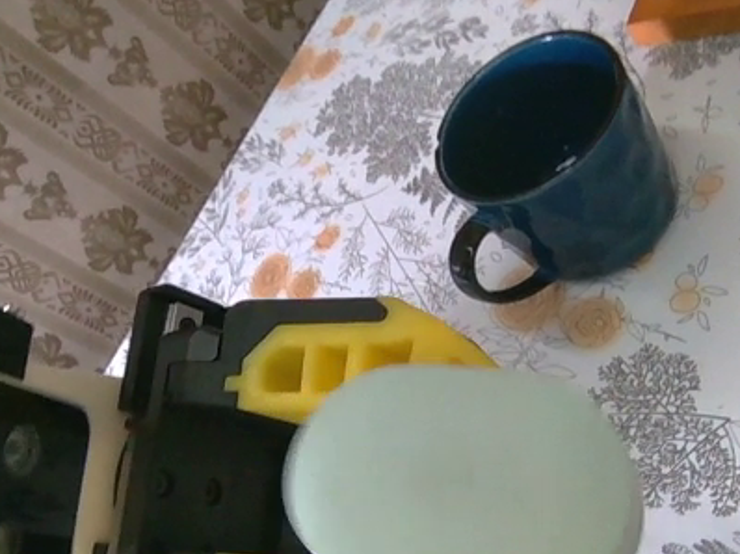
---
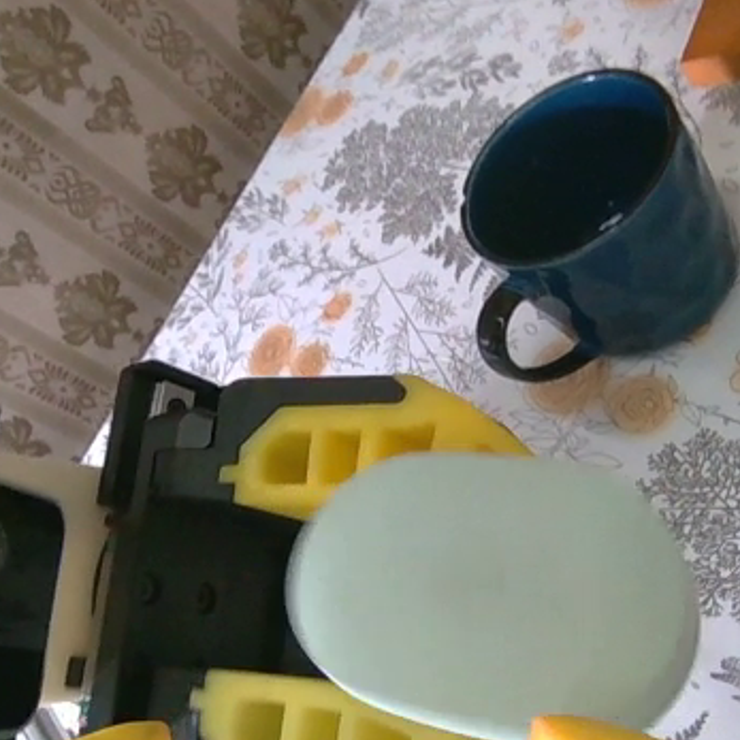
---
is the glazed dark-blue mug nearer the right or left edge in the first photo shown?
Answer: right
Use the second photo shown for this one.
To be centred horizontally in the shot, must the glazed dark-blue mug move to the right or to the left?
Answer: left
